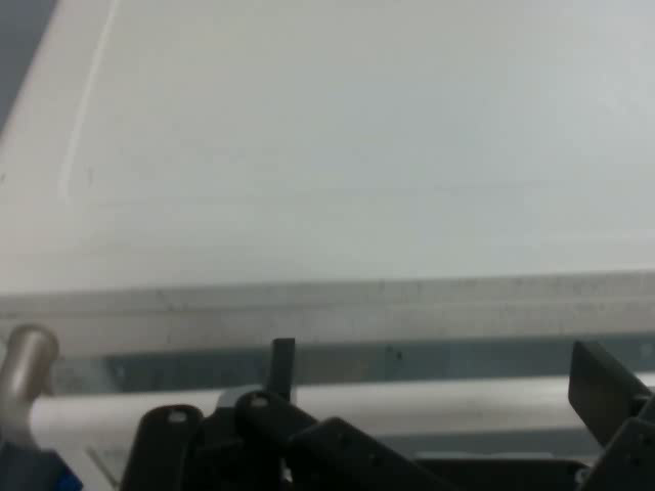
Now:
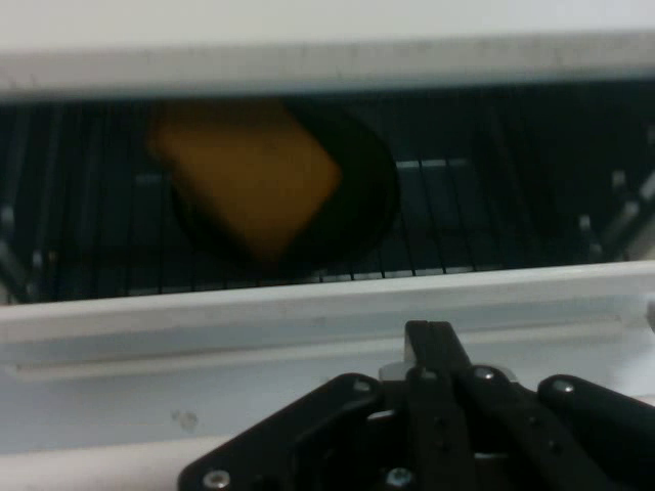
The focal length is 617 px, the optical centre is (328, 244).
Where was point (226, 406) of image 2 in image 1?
out of view
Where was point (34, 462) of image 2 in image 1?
out of view
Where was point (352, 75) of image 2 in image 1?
[416, 299]
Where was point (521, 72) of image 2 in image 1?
[547, 298]
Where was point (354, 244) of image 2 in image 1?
hidden
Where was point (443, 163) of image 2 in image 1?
hidden
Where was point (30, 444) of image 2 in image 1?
out of view
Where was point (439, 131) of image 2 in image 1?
hidden
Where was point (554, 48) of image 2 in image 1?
[572, 284]
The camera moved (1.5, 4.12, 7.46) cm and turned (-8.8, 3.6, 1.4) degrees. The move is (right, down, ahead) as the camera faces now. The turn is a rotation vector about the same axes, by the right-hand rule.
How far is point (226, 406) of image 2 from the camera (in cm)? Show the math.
Same point in image 1: out of view, so can't triangulate
Estimated depth ≈ 43.4 cm
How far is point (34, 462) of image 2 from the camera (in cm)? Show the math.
Same point in image 1: out of view, so can't triangulate
Estimated depth ≈ 40.8 cm
